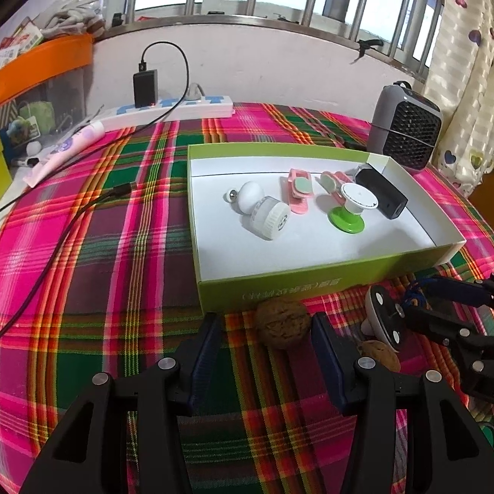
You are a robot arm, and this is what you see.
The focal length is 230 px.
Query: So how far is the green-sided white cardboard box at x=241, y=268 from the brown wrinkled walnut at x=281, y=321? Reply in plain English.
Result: The distance from the green-sided white cardboard box at x=241, y=268 to the brown wrinkled walnut at x=281, y=321 is 53 mm.
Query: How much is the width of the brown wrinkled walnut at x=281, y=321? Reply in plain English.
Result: The brown wrinkled walnut at x=281, y=321 measures 27 mm across.
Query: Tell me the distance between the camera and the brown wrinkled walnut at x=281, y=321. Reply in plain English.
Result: In camera coordinates, the brown wrinkled walnut at x=281, y=321 has a depth of 109 mm.
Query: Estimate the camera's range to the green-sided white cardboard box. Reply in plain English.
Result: The picture puts the green-sided white cardboard box at a depth of 151 mm.
